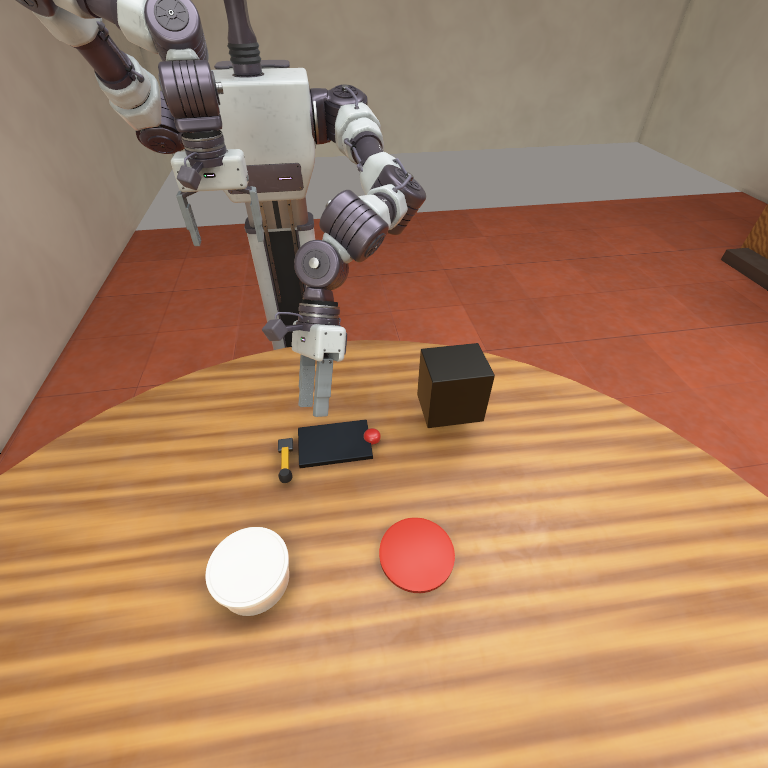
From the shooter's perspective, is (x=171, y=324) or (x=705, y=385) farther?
(x=171, y=324)

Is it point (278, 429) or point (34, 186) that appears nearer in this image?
point (278, 429)

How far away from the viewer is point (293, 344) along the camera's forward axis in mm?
701

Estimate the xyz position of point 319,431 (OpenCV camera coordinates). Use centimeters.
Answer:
(-13.8, 10.2, 91.5)

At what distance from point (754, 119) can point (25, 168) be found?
5.588 meters

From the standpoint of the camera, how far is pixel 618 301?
2.678 metres

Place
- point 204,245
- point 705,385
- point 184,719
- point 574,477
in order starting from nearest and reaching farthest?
point 184,719 → point 574,477 → point 705,385 → point 204,245

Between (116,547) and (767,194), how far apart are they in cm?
534.0

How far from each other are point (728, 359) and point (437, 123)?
3925mm

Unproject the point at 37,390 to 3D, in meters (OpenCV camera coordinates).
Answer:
(-1.692, 0.032, 2.089)

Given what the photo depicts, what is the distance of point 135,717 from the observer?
0.571 meters

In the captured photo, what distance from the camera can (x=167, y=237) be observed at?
3329 mm

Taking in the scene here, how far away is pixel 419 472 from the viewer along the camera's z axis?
85.3cm

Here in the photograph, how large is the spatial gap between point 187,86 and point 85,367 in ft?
6.821

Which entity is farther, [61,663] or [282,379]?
[282,379]

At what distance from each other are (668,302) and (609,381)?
965 mm

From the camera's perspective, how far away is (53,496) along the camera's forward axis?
813 mm

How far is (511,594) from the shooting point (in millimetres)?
685

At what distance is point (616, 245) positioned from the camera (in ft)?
10.617

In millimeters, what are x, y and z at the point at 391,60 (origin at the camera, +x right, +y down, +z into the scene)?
(76, -3257, 4309)

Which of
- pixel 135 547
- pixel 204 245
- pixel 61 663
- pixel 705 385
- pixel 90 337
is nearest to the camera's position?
pixel 61 663

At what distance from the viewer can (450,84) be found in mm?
4531

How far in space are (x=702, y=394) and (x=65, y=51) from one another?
417.9 centimetres
